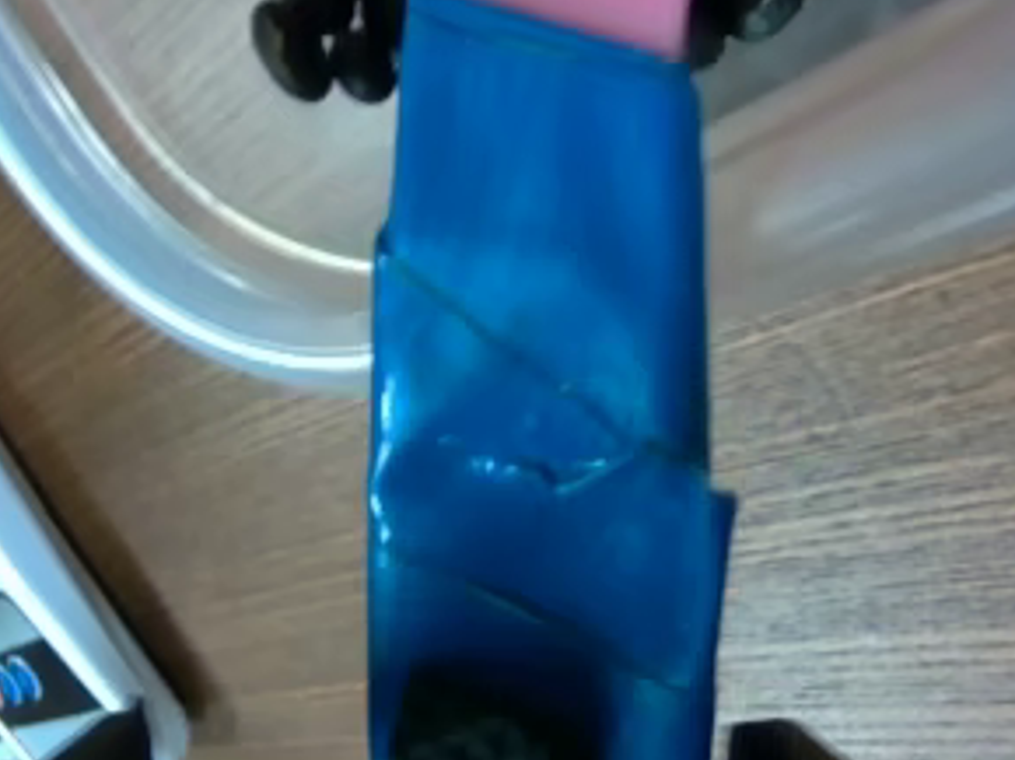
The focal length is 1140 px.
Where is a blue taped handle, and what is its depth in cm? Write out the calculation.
Location: (547, 502)
Edges: (369, 481), (715, 492)
Size in the image = √((715 − 369)² + (492 − 481)²) = 346 px
Real size ≈ 2.2 cm
Depth = focal length × real size ÷ size in the image = 1140 × 2.2 ÷ 346 = 7.2 cm
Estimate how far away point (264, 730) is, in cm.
27.5
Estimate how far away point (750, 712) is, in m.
0.18
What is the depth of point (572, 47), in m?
0.06
